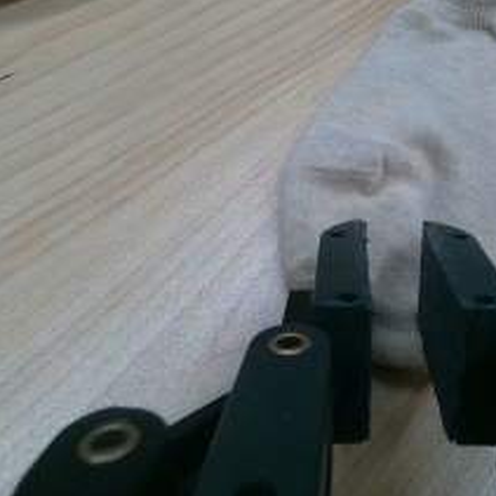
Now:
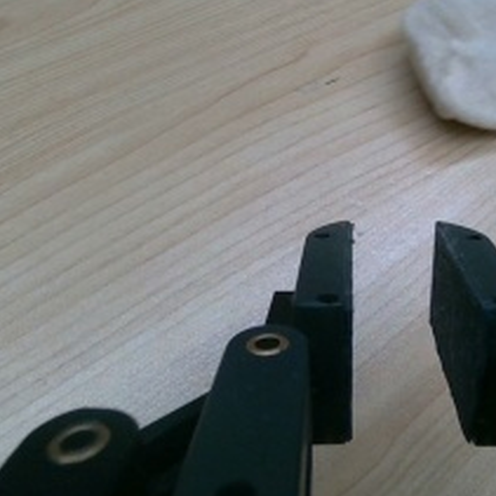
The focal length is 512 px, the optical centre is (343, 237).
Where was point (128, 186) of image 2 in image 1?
out of view
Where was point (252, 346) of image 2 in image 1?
on the gripper
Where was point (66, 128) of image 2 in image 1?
out of view
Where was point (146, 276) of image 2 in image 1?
out of view
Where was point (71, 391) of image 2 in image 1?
out of view
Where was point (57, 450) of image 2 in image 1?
on the gripper
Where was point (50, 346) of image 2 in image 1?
out of view
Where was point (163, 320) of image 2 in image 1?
out of view
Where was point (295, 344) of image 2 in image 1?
on the gripper
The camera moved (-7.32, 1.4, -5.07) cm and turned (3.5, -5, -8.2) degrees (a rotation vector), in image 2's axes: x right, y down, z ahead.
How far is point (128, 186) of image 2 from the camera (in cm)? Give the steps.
Same point in image 1: out of view, so can't triangulate
Depth: about 17.2 cm
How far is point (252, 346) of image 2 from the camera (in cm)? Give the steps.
Same point in image 1: it moves with the camera, so can't triangulate
Depth: about 7.1 cm
